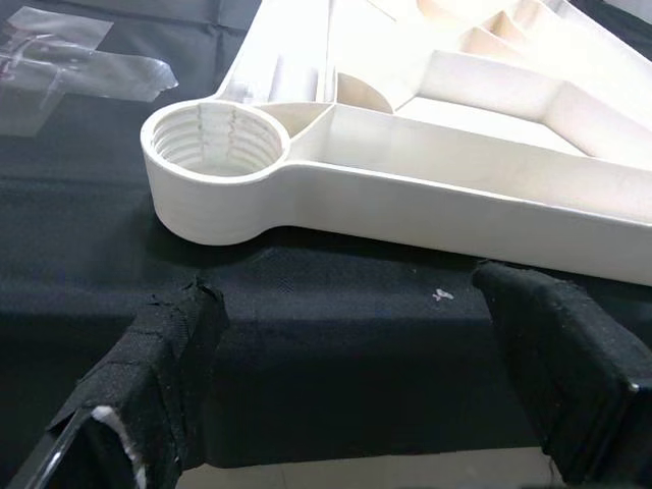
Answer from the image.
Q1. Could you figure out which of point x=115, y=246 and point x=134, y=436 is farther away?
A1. The farther one is point x=115, y=246.

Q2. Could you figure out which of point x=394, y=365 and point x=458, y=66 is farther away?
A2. The farther one is point x=458, y=66.

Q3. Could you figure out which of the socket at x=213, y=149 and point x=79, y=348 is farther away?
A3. The farther one is the socket at x=213, y=149.

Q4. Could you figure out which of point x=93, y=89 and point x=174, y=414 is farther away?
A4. The farther one is point x=93, y=89.

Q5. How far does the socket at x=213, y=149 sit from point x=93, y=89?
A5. Just about 11.4 cm.

